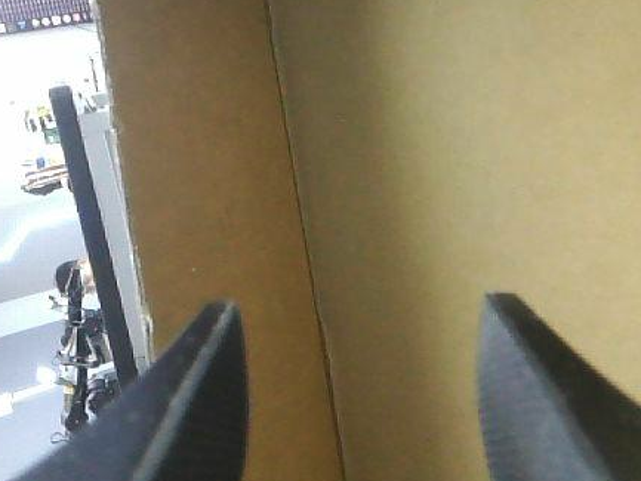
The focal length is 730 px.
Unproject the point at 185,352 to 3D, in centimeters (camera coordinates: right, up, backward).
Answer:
(-1.8, -1.5, -10.0)

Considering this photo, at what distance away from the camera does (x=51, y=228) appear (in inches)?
149.14

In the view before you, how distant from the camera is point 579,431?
0.079 meters

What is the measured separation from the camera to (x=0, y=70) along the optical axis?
3648 mm

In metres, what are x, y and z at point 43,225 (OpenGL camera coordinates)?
(-1.386, 0.082, -3.775)

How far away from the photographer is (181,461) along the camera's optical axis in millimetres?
85

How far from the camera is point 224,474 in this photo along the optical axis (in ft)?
0.355

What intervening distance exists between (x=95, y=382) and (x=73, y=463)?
1.886 m

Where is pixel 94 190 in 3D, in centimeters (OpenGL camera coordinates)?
(-43.3, 9.8, -142.6)

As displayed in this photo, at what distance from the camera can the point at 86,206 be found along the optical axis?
4.655 feet

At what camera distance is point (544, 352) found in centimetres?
9.6

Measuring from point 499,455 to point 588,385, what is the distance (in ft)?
0.078

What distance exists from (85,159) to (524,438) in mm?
1417

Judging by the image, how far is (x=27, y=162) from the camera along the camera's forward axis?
221.8 cm

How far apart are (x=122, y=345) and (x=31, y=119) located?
3.419ft

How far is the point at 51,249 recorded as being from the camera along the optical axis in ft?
12.442

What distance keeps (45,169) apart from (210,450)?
7.464ft
